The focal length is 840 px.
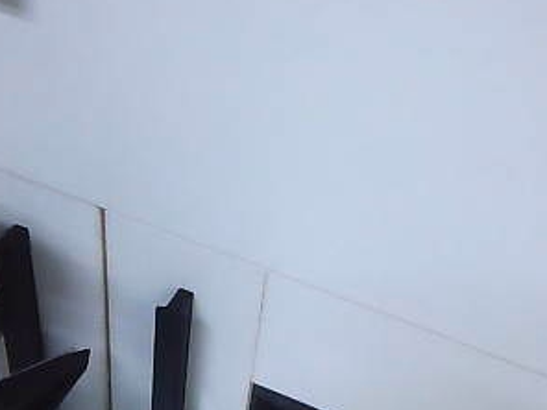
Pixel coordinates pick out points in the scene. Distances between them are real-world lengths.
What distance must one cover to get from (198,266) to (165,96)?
75 mm

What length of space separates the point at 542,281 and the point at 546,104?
6.4cm

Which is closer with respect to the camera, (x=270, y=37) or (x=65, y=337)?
(x=270, y=37)

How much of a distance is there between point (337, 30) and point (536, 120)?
6.1cm

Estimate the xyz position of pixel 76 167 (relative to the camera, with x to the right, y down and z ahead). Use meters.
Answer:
(-0.072, -0.014, 0.313)

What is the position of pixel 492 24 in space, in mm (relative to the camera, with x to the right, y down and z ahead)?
(57, -47, 215)

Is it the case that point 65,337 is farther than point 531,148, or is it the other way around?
point 65,337

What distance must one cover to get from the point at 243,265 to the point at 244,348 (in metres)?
0.047

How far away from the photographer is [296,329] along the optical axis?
322 mm

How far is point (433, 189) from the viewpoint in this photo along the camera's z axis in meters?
0.255

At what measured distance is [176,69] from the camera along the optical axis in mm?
267

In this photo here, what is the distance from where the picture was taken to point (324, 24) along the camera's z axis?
235mm

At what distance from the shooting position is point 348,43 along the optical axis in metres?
0.236

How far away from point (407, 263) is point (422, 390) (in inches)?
2.51

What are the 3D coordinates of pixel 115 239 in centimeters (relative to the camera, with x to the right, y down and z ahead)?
(-6.1, 1.3, 33.1)

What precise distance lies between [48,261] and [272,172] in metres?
0.127

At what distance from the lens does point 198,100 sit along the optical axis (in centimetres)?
27.1

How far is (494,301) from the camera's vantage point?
27.3 centimetres

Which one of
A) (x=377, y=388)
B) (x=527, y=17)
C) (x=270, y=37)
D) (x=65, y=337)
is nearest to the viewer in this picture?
(x=527, y=17)

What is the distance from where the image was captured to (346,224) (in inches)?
10.94

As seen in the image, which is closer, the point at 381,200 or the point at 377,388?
the point at 381,200

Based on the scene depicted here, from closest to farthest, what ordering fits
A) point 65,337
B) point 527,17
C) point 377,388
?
point 527,17 → point 377,388 → point 65,337

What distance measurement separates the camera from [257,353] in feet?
1.118
